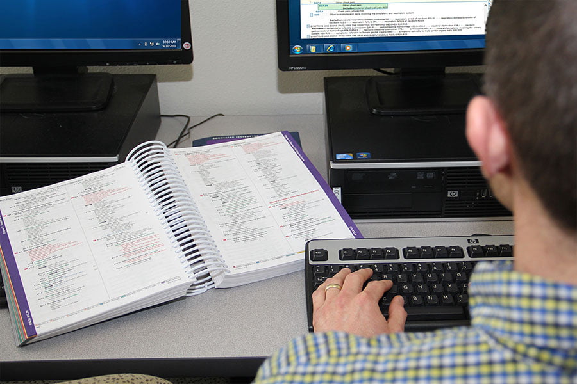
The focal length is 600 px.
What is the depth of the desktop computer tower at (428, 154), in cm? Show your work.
Edges: (324, 78), (510, 215)
True size: about 36.2 cm
Size in the image = sqrt((510 - 324)^2 + (215 - 78)^2) = 231 px
Distance = focal length * true size / size in the image = 600 * 36.2 / 231 = 94.0 cm
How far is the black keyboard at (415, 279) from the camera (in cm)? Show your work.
Edges: (304, 265), (511, 258)
True size: about 27.8 cm
Size in the image = sqrt((511 - 304)^2 + (265 - 258)^2) = 207 px
Distance = focal length * true size / size in the image = 600 * 27.8 / 207 = 80.6 cm
